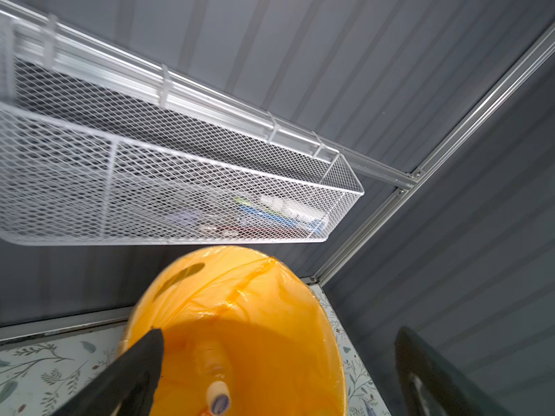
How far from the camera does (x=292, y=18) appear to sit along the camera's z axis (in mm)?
267

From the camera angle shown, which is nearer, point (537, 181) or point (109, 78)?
point (109, 78)

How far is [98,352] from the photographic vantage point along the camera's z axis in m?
0.43

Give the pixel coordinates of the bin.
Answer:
(217,392)

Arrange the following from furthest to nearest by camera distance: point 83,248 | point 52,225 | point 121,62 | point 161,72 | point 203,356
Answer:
point 203,356 > point 83,248 > point 161,72 > point 121,62 > point 52,225

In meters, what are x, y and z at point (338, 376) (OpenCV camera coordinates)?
(0.078, 0.201, 0.299)

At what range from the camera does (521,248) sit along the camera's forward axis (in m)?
0.51

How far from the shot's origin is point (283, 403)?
359mm

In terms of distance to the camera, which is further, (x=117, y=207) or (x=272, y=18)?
(x=272, y=18)

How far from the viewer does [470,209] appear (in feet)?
1.90

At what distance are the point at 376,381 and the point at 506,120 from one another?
75.8 centimetres

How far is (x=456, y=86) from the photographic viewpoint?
0.48 metres

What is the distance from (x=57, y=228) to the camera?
7.17 inches

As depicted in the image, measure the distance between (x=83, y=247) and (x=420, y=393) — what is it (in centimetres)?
45.1

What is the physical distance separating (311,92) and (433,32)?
0.708ft

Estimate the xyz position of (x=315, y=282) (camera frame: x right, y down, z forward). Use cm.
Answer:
(14.2, 26.1, 87.4)

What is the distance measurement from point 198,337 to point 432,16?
0.61 m

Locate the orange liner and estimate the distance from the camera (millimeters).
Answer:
(269, 323), 414 millimeters

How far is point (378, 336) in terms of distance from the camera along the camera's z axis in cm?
73.6
